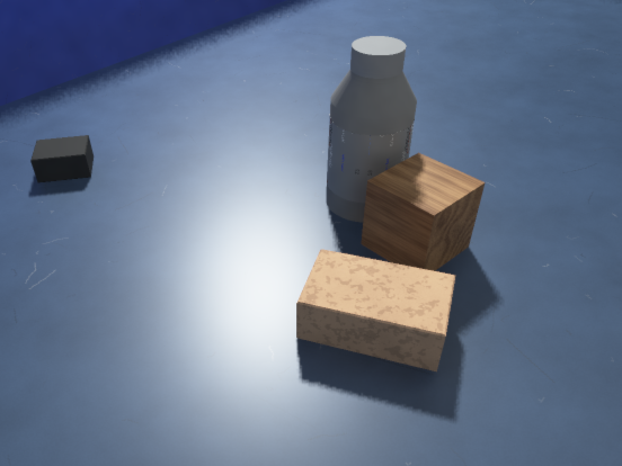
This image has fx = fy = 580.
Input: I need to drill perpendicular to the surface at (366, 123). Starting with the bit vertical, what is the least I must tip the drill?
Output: 88°
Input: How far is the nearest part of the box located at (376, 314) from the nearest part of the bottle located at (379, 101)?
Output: 6.4 centimeters
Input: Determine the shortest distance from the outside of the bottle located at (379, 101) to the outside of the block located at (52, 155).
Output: 17.2 centimeters
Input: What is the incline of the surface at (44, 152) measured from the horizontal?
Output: 1°
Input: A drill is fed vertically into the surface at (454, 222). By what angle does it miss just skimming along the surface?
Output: 0°
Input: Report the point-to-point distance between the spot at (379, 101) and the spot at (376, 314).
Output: 12.6 centimeters
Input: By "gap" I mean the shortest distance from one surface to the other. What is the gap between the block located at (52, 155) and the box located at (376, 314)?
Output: 19.9 centimeters
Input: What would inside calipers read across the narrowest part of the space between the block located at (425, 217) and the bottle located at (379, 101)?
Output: 0.6 centimeters
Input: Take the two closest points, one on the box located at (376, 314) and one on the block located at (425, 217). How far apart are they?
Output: 2.0 centimeters
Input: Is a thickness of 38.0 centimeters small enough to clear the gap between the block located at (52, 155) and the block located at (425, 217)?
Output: no
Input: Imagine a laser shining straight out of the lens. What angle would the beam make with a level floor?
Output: 37°
